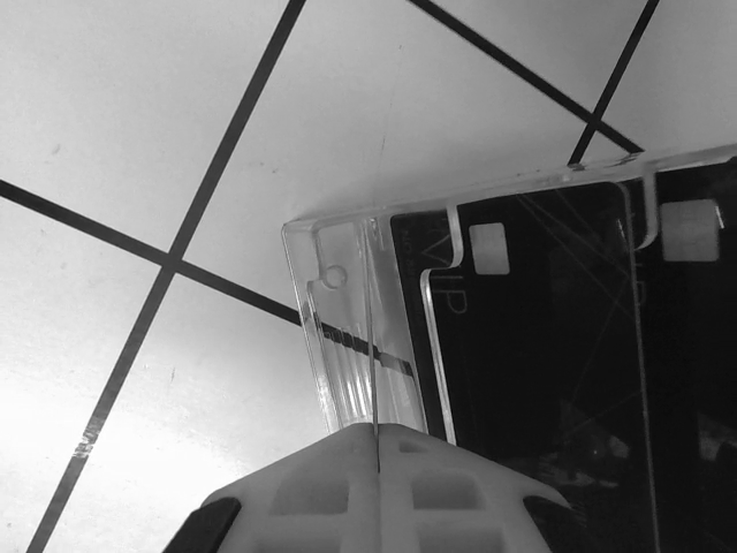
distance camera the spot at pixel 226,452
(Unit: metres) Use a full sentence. The camera sees the spot at pixel 226,452 at a depth of 0.138 metres.
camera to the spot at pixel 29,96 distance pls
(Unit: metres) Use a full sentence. From where the picture was taken, the spot at pixel 29,96 is about 0.114 metres away.
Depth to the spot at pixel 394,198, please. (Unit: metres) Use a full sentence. The distance between the lens and the spot at pixel 394,198 is 0.139 metres.
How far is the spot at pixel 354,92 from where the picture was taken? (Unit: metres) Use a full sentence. Relative to the camera, the spot at pixel 354,92 sits at a depth of 0.132 metres.
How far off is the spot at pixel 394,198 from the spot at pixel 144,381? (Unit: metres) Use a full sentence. The actual distance between the spot at pixel 144,381 and the spot at pixel 394,198 is close to 0.091 metres.
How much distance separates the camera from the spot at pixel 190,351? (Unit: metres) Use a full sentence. Relative to the camera, the spot at pixel 190,351 sits at a depth of 0.132 metres.
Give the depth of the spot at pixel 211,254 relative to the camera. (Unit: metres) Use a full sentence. The spot at pixel 211,254 has a depth from the camera of 0.129 metres.
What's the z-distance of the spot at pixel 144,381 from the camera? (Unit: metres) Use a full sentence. The image puts the spot at pixel 144,381 at a depth of 0.130 metres.
